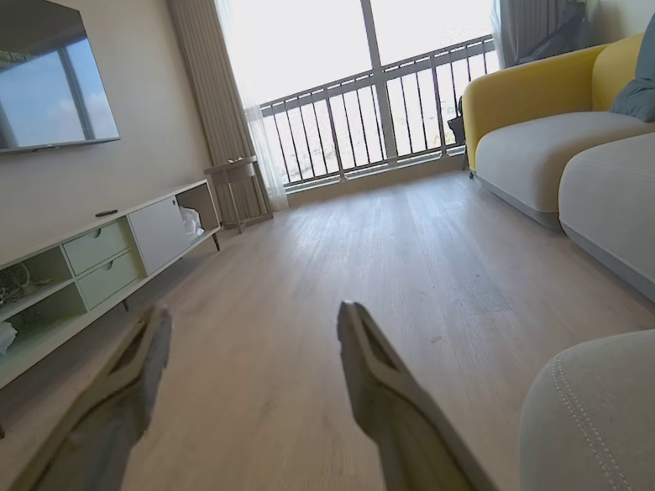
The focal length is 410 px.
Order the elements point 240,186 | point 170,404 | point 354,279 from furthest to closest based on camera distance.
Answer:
point 240,186
point 354,279
point 170,404

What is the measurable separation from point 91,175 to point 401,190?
6.733 feet

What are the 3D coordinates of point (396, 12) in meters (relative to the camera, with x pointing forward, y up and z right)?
(3.196, 1.730, 0.505)

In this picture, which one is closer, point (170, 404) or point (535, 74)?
point (170, 404)

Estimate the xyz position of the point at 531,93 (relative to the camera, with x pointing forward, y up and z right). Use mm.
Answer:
(2395, 803, 1061)

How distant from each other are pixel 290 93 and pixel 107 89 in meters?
1.575

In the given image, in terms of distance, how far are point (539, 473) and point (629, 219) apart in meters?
0.892

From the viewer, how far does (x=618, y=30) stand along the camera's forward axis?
251.3 centimetres

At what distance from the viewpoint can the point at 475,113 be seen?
2.544 m

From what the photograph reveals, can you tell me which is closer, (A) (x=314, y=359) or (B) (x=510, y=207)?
(A) (x=314, y=359)

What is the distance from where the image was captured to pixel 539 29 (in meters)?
2.973

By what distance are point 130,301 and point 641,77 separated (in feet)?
7.784

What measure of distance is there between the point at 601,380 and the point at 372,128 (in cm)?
324.1

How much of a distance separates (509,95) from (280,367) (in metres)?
2.037

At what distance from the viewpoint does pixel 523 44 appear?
3017mm

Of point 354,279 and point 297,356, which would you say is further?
point 354,279

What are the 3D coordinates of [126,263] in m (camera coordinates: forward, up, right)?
(1.736, -0.084, -0.895)

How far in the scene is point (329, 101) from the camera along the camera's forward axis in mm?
3420

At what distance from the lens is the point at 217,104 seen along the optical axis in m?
3.234

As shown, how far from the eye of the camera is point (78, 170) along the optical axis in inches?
75.33

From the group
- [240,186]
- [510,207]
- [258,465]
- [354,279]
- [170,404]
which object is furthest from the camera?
[240,186]

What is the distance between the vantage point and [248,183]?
125.92 inches

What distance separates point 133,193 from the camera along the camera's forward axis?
7.607 ft
